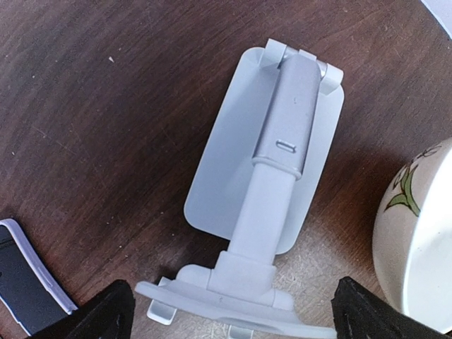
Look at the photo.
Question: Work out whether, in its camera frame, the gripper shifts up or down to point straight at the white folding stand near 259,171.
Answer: Up.

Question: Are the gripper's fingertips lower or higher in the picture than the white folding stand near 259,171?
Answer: Lower.

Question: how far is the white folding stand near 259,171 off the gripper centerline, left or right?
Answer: Right: 0.010 meters.

